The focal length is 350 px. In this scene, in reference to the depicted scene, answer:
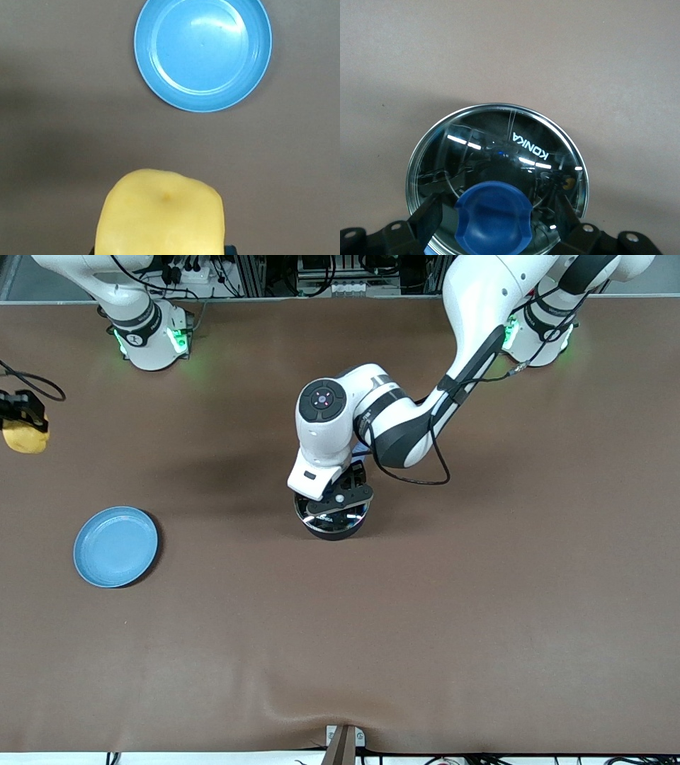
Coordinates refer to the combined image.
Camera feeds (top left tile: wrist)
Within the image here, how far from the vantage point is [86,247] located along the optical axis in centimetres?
59.8

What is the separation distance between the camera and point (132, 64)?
1.735ft

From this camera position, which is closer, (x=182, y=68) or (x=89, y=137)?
(x=182, y=68)

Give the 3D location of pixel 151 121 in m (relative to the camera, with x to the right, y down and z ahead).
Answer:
(-0.029, -0.009, 0.546)

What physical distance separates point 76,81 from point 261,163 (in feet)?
1.037

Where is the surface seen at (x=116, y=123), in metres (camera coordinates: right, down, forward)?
(-0.084, -0.006, 0.550)

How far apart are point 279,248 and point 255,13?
38.2 cm

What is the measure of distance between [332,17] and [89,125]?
0.398 meters

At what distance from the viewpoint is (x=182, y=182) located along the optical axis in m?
0.147

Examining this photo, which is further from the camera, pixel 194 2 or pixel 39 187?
pixel 39 187

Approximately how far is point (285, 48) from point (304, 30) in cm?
3.7

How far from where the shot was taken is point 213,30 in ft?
1.658

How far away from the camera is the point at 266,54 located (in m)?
0.492

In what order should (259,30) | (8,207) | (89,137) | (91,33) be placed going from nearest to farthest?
(259,30), (91,33), (89,137), (8,207)

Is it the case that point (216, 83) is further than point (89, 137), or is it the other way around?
point (89, 137)

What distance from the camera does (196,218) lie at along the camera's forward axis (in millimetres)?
134

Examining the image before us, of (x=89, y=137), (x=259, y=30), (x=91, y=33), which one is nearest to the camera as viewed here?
(x=259, y=30)

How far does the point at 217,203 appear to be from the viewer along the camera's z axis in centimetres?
14.5

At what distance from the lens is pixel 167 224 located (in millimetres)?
130

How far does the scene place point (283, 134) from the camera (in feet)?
1.756

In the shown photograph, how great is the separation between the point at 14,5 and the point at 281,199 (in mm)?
506

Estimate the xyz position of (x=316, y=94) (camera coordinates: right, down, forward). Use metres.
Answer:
(0.223, -0.050, 0.519)
